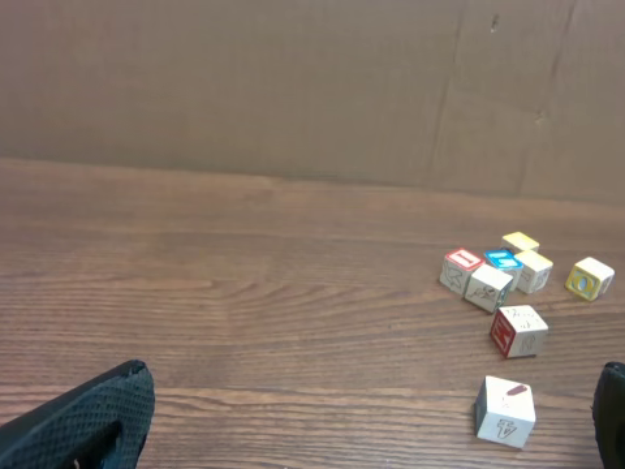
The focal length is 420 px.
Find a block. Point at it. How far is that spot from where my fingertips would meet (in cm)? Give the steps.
Where the fingertips would meet: at (363, 385), depth ≈ 9.5 cm
Block: at (505, 417), depth ≈ 26.3 cm
Ahead = object depth − fingertip depth = 26.3 − 9.5 = 16.8 cm
Right of the fingertips ≈ 8.7 cm
Down from the fingertips ≈ 8.0 cm
Straight-line distance = √(ahead² + right² + down²) = √(16.8² + 8.7² + 8.0²) = 20.5 cm
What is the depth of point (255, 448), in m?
0.25
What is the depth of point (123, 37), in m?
0.51
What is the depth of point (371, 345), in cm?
34.0
